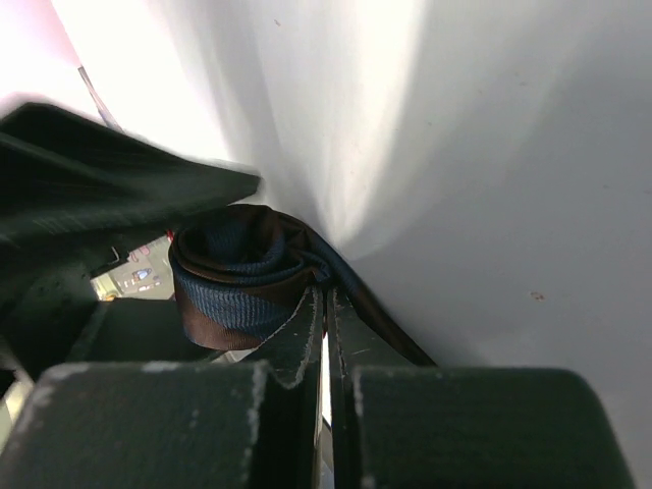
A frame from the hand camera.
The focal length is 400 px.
What's the camera depth reading for the point at [215, 224]?
A: 26 cm B: 44 cm C: 15 cm D: 8 cm
C
Give me the depth of the small roll near [229, 275].
A: 14 cm B: 7 cm
A
What's the camera's distance to the point at [301, 103]?
A: 3 cm B: 6 cm C: 11 cm
C
Out of the point at [273, 169] and the point at [436, 106], which one is the farther away?
A: the point at [436, 106] B: the point at [273, 169]
B
Which has the lower depth value, the point at [165, 122] or the point at [290, 148]?
A: the point at [165, 122] B: the point at [290, 148]
B
Check: the point at [519, 297] nearer than 13 cm to camera?
A: Yes B: No
A
How much is the distance from the point at [519, 297] to the small roll near [229, 275]?
A: 7 cm B: 5 cm C: 9 cm D: 3 cm
C
